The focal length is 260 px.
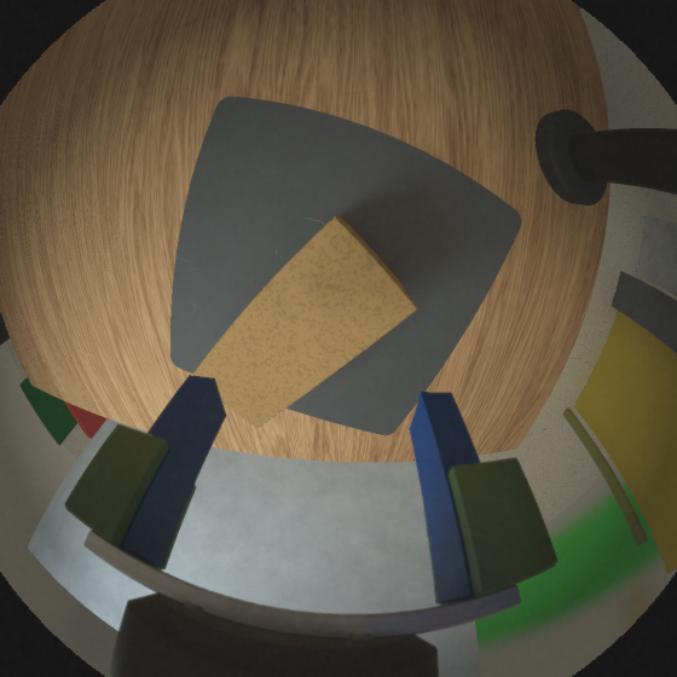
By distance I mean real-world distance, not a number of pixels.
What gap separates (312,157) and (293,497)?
64.2 centimetres

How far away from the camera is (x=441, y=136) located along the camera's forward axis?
5.29 inches

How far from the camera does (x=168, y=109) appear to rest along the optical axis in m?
0.117

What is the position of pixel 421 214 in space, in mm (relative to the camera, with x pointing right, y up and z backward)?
(61, 91, -165)

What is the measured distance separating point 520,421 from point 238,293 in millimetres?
367

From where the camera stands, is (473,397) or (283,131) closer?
(283,131)

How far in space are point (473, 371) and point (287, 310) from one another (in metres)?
0.194

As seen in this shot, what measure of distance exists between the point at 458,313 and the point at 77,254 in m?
0.416

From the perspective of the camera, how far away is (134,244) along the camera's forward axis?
0.176 m

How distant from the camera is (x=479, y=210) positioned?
16.0 cm

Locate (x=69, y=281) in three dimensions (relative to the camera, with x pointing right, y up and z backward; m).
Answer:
(-0.344, 0.073, -0.190)

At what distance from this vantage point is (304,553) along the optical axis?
40.2 cm

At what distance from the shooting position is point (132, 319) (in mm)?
215

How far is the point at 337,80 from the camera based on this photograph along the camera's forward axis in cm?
11.6

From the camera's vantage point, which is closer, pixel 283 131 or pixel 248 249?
pixel 283 131

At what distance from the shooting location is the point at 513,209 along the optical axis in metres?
0.155

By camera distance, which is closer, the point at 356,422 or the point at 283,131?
the point at 283,131
